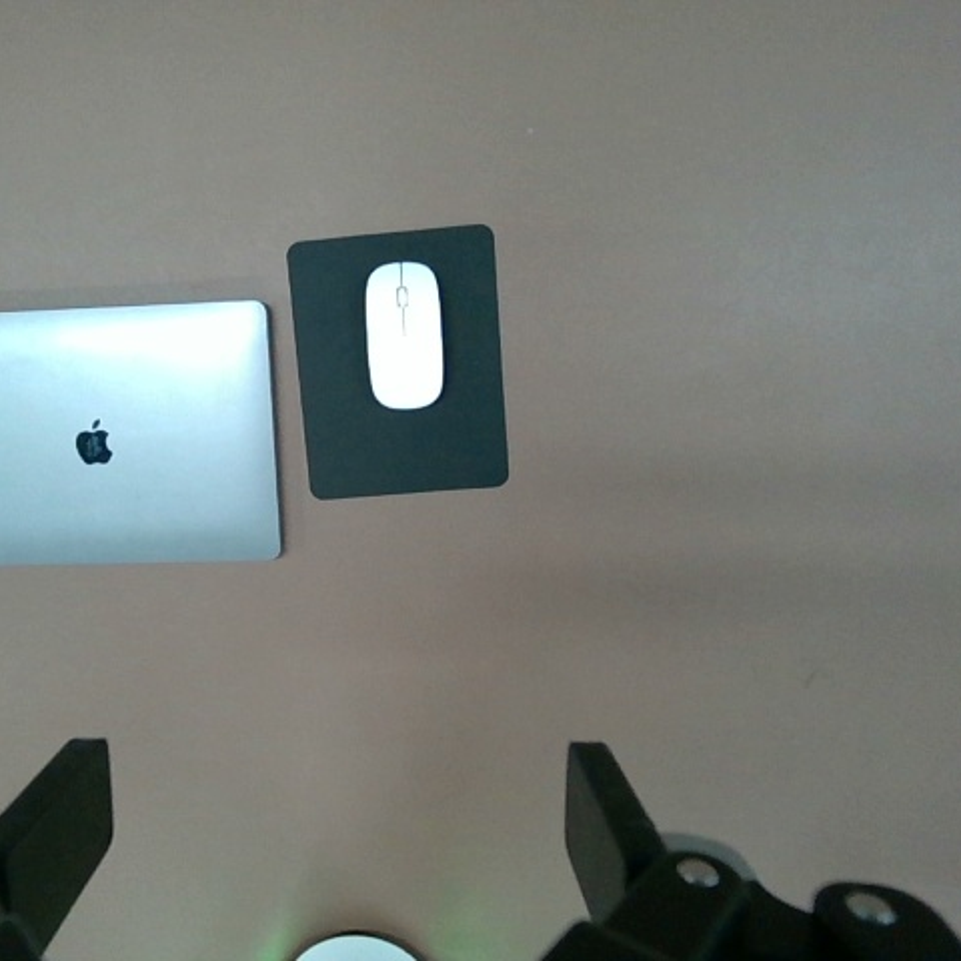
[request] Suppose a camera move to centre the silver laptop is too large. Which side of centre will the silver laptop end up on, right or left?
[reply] Right.
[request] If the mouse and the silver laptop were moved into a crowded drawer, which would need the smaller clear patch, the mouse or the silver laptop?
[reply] The mouse.
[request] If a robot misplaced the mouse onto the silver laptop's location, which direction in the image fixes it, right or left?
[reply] Right.
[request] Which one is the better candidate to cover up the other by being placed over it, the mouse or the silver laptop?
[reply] The silver laptop.
